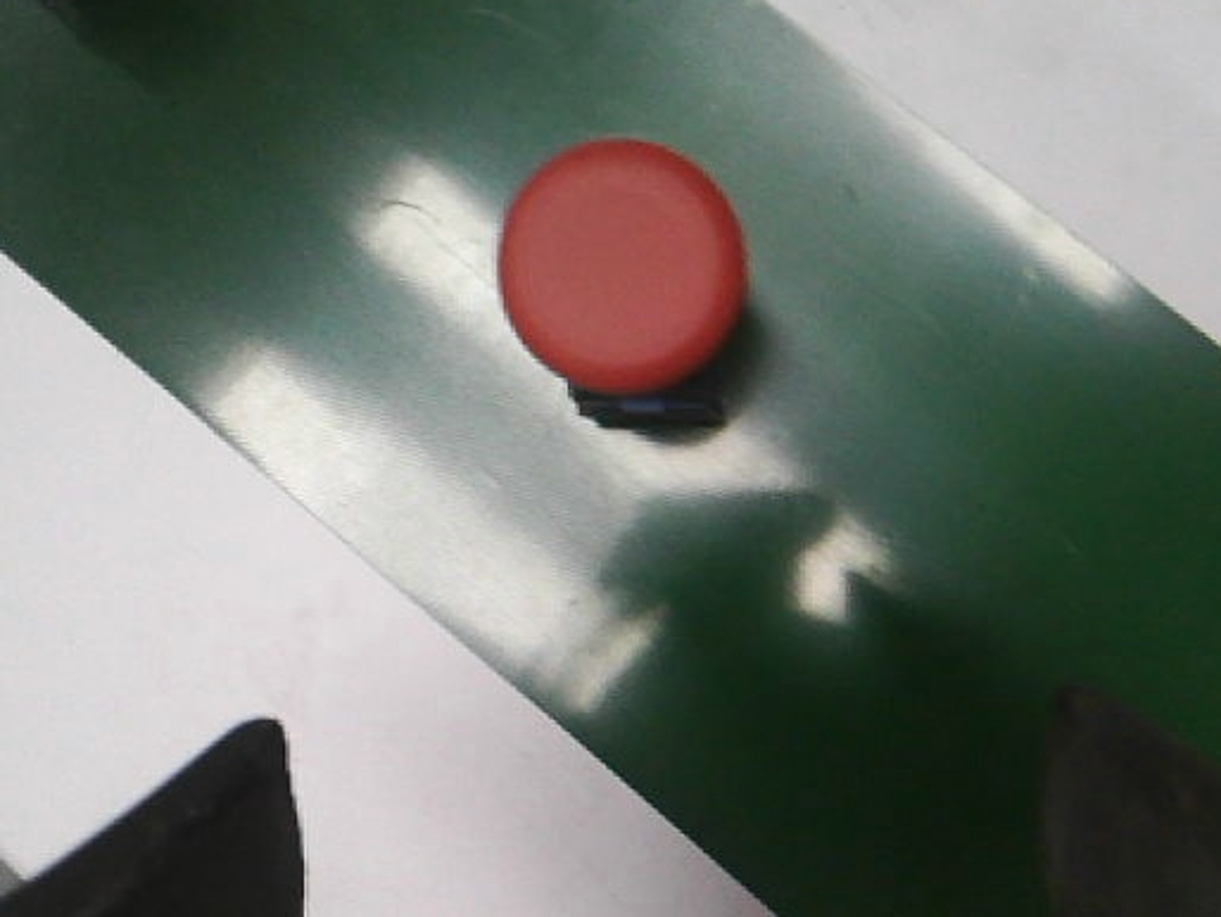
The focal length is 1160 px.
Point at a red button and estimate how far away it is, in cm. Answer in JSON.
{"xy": [625, 272], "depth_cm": 17.3}
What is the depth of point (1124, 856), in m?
0.100
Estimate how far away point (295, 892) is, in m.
0.113
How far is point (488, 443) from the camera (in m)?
0.243
